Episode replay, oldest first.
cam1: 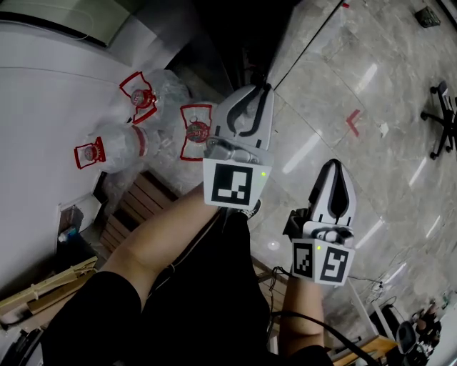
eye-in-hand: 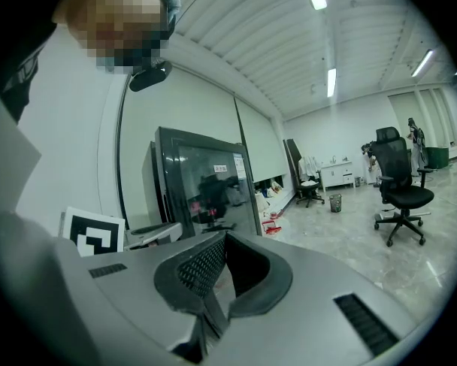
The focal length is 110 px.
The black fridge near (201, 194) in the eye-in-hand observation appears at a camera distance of 31.6 centimetres.
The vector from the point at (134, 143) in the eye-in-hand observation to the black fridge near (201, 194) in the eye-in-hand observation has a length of 93.1 centimetres.
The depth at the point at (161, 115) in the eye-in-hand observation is 95.9 centimetres.
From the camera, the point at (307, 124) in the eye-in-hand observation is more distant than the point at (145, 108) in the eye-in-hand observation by 251.8 centimetres.
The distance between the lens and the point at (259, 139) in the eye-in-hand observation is 244.5 centimetres.
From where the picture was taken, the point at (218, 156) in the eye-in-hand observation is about 39.9 centimetres away.
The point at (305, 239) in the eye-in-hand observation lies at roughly 133.3 centimetres from the camera.
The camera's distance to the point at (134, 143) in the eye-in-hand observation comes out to 77.1 centimetres.
